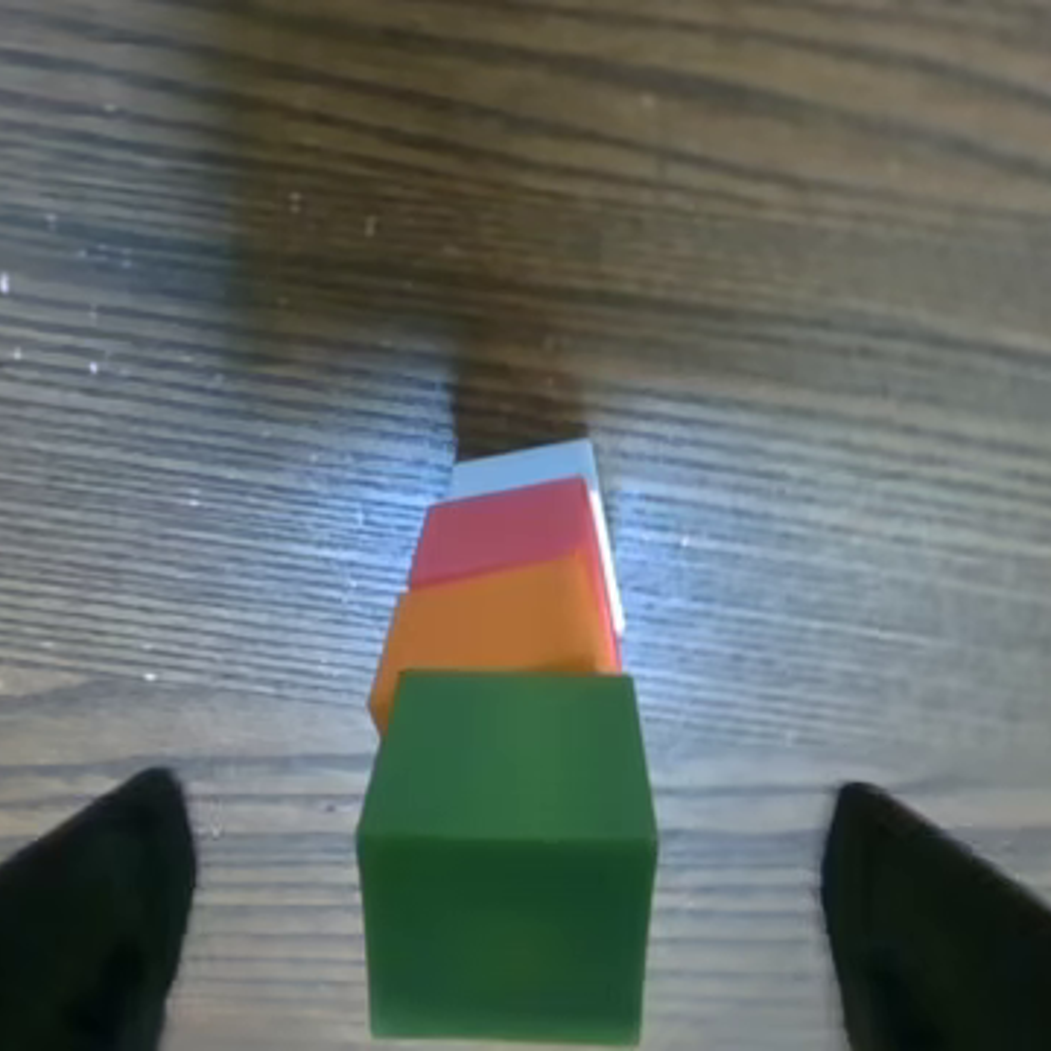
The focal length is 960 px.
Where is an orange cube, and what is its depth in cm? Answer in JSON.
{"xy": [491, 632], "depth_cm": 11.3}
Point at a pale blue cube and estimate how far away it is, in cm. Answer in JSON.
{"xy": [526, 465], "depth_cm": 16.8}
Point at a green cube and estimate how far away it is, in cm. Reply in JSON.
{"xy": [512, 848], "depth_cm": 8.2}
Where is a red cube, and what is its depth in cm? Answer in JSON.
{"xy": [512, 538], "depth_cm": 13.3}
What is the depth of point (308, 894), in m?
0.216
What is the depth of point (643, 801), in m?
0.086
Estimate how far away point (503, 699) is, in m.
0.099
